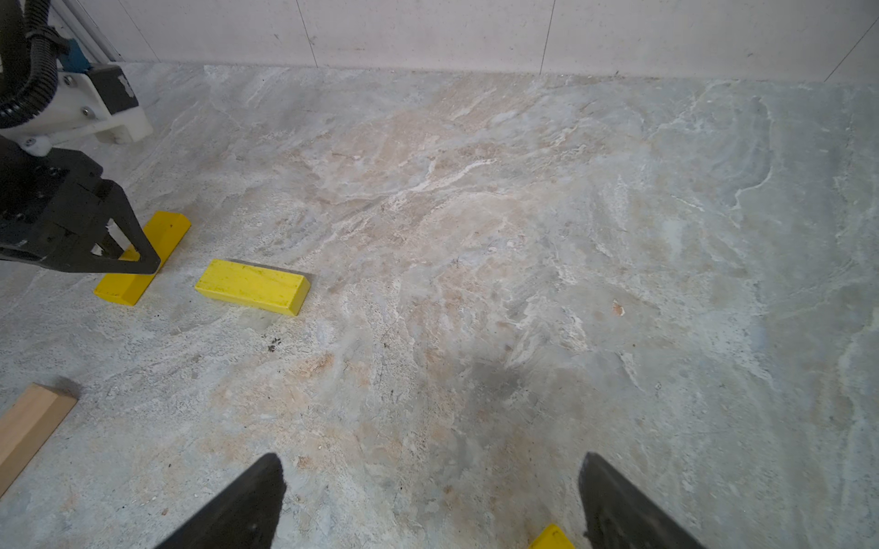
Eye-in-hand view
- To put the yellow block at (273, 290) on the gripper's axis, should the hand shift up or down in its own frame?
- In gripper coordinates, pointing straight at the yellow block at (273, 290) requires the gripper to move down.
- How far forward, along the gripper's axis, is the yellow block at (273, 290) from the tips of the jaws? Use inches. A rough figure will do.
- Moving straight along its axis, the tool tip reaches the level of the yellow block at (273, 290) after 6 in.
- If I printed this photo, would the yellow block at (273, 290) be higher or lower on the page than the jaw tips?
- The yellow block at (273, 290) is higher in the photo.
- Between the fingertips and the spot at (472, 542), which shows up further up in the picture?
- The fingertips are further up in the picture.
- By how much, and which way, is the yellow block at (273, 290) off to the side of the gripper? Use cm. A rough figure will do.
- Taken left-right from the claw, the yellow block at (273, 290) is located 12 cm left.
